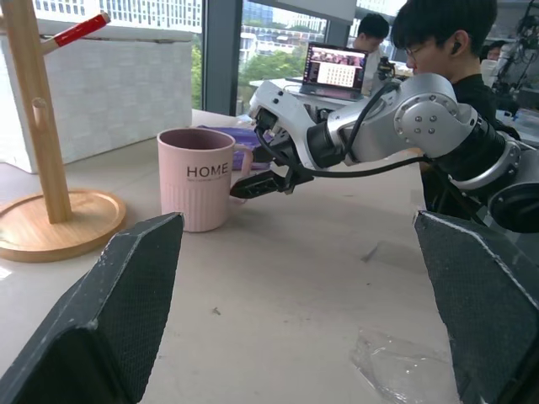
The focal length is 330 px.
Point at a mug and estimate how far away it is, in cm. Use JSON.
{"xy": [198, 189], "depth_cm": 30.8}
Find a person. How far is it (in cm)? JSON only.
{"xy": [446, 50], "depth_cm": 81.2}
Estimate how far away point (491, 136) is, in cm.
29.3
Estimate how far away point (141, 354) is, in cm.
7.0
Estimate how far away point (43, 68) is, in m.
0.258
